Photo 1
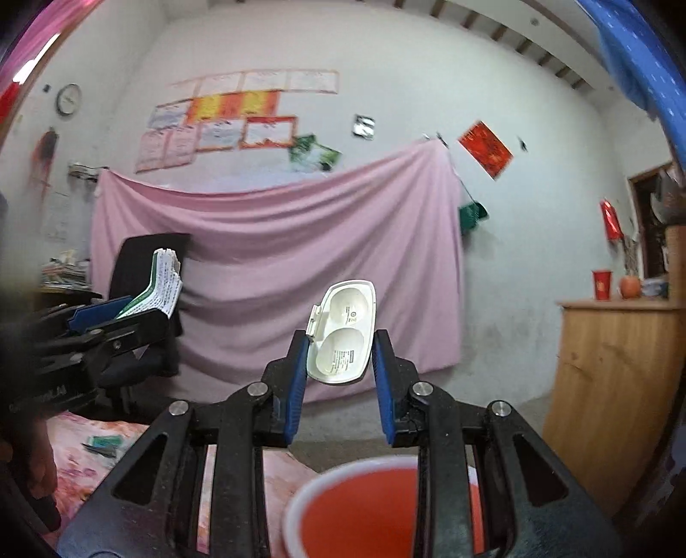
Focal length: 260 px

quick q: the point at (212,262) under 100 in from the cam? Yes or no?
Yes
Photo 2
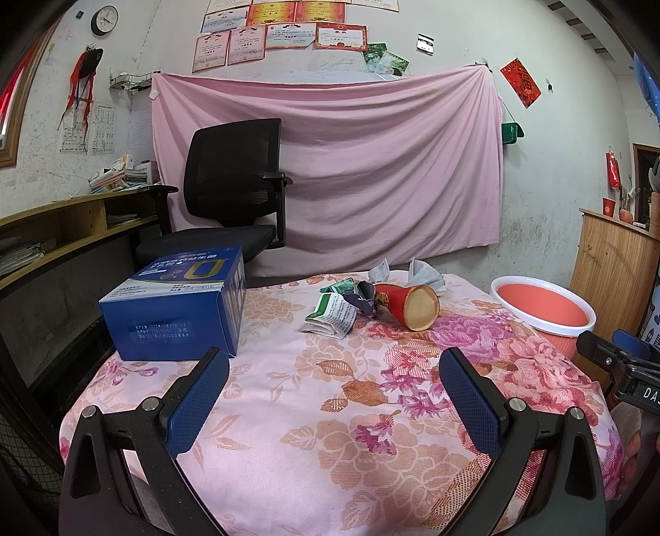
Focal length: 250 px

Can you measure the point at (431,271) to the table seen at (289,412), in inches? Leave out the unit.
12.2
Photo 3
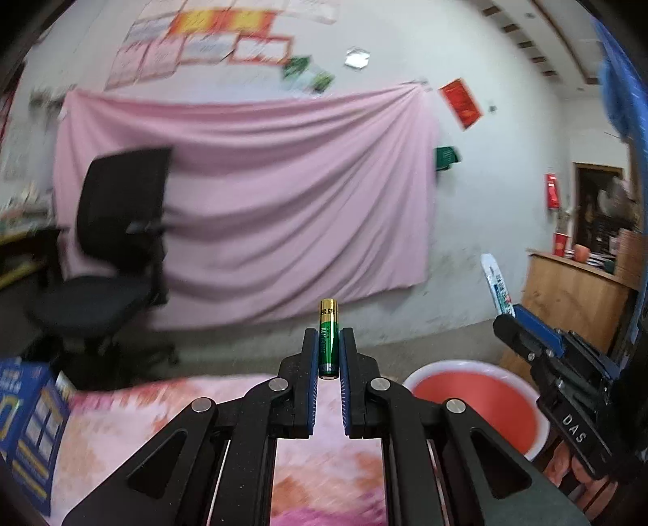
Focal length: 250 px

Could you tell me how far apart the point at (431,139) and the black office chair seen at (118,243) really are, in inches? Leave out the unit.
59.0
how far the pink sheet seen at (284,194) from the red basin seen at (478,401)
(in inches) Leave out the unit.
36.8
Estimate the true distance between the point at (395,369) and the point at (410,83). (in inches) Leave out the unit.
61.8
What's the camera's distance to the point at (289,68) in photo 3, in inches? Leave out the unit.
33.4
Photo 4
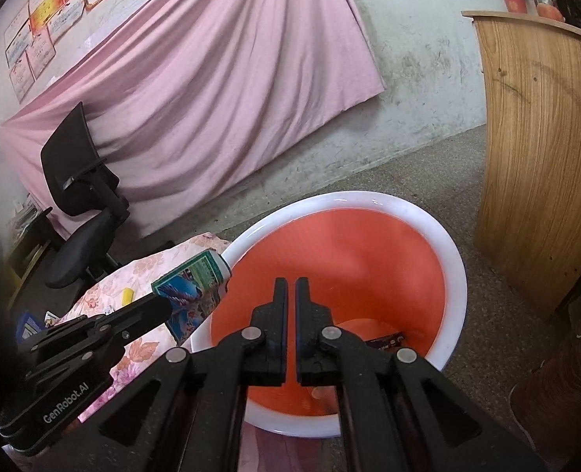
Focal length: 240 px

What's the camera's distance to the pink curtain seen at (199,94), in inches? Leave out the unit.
31.2
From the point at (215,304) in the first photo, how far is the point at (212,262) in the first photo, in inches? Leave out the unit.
7.3
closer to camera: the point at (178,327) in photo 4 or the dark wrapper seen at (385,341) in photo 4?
point at (178,327) in photo 4
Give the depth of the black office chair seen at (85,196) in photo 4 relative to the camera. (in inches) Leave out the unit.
31.0
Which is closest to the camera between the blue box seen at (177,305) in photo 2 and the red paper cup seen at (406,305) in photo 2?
blue box
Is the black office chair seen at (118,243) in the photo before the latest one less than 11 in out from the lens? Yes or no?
No
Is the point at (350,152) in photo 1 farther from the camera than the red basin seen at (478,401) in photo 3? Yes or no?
Yes
